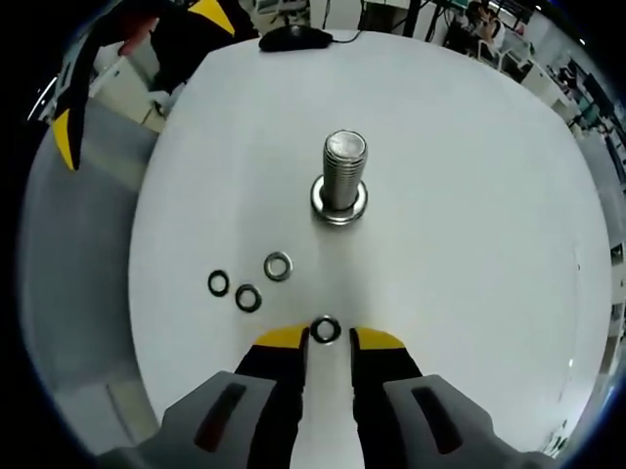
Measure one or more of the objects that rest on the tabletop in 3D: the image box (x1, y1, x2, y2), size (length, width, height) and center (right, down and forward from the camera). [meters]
1. silver metal bolt: [311, 130, 368, 225]; [0.034, 0.026, 0.068]; [0.014, -0.024, 0.110] m

